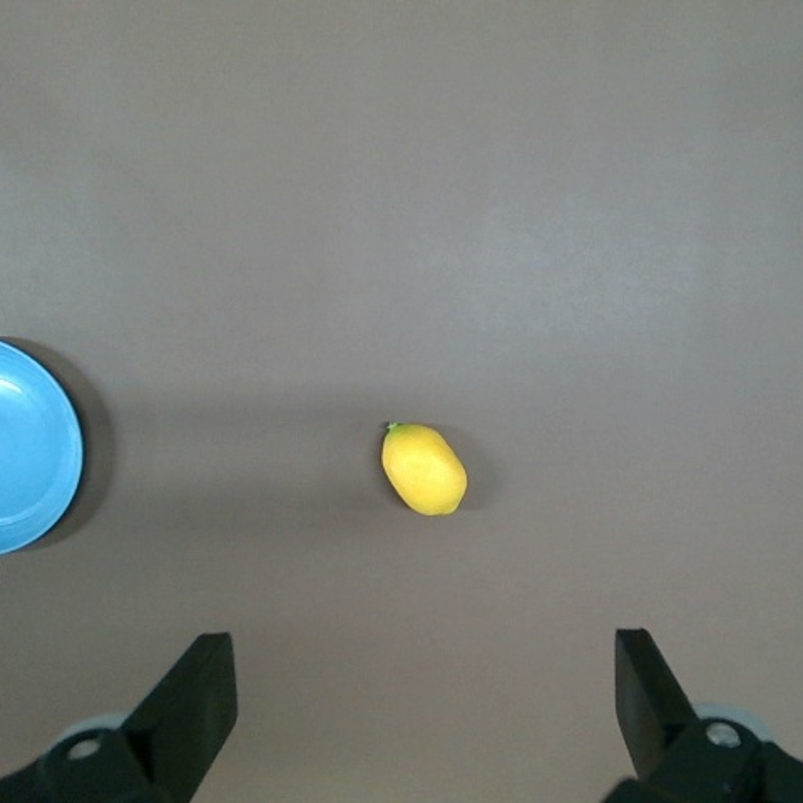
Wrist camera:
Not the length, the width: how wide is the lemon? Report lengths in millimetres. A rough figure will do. 58 millimetres wide.
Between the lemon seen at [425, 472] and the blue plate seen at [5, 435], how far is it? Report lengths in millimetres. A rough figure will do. 384 millimetres
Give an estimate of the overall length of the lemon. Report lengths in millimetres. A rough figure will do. Roughly 93 millimetres at its longest.
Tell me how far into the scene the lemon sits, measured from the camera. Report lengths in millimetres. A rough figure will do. 547 millimetres or so.
